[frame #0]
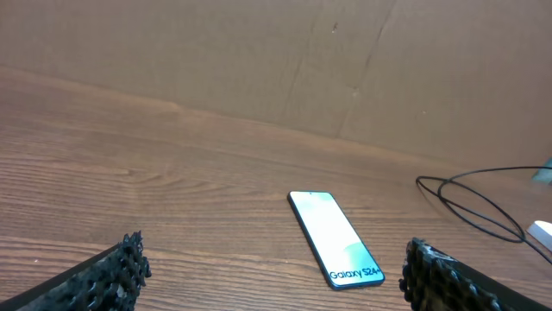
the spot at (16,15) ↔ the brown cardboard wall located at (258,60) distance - 427 mm.
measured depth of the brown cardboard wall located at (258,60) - 573 mm.
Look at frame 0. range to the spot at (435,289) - 82 mm.
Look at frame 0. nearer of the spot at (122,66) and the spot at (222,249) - The spot at (222,249).
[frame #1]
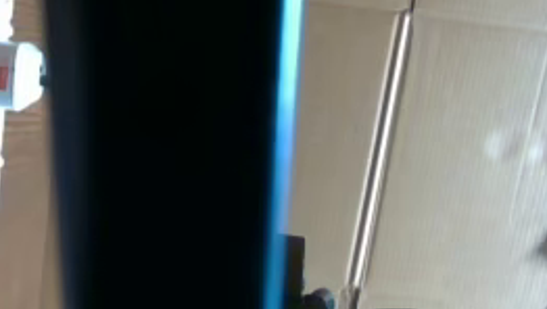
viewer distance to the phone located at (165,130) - 51 mm.
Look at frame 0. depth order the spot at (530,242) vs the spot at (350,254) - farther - The spot at (530,242).
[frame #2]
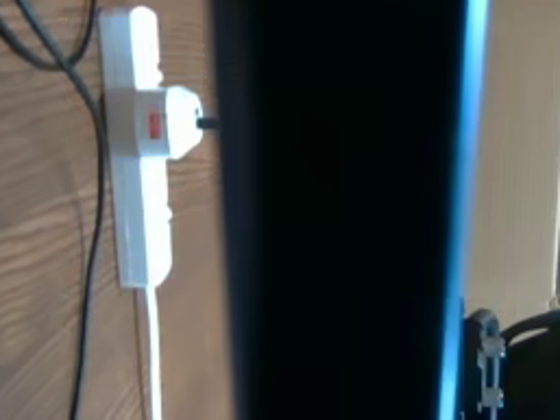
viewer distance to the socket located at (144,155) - 507 mm.
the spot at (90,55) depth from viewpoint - 485 mm.
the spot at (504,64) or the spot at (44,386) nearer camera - The spot at (44,386).
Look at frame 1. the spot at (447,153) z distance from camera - 960 mm.
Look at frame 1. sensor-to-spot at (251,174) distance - 53 mm.
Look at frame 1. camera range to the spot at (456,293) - 1002 mm.
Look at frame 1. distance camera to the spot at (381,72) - 930 mm.
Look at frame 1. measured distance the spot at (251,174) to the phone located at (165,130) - 8 mm.
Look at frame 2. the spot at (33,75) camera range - 411 mm.
